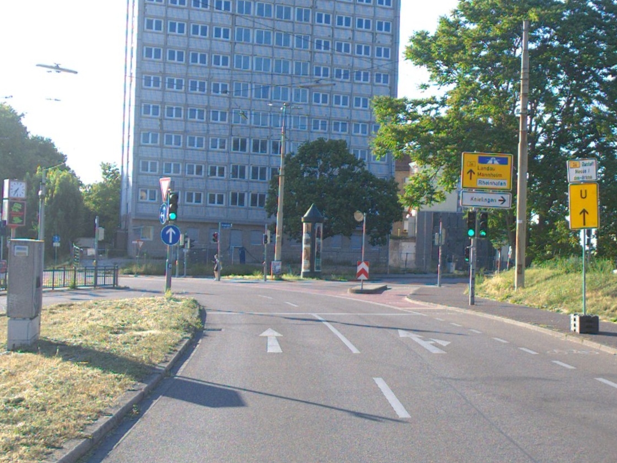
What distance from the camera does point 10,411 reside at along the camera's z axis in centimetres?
817

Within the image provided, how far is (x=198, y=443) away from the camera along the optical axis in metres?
7.45

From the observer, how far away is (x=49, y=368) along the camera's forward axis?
11185mm

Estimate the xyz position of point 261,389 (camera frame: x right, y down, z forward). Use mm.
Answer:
(-552, 1771, 10547)

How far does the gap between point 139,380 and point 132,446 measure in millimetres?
3183

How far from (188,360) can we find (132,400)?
4.46m

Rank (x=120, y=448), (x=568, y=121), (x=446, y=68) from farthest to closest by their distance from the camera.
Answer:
(x=446, y=68)
(x=568, y=121)
(x=120, y=448)

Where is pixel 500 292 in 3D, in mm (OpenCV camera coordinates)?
(7412, 2245, 34262)

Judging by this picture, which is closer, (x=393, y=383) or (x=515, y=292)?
(x=393, y=383)

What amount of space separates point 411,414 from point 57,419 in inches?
133

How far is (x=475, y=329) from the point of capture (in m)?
19.8

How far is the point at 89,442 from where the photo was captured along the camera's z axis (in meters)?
7.10

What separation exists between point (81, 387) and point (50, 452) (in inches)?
126

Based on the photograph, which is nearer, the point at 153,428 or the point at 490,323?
the point at 153,428

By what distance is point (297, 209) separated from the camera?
7684cm

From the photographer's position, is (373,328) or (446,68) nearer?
(373,328)

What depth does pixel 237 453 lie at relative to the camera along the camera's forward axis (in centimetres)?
705

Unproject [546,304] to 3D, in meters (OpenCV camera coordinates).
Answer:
(7.39, 2.16, 27.43)

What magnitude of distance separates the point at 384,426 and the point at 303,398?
65.9 inches

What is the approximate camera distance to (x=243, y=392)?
1031 centimetres

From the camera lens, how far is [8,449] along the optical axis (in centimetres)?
659

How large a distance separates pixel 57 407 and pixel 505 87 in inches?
1753

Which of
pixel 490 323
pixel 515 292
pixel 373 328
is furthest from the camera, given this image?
pixel 515 292
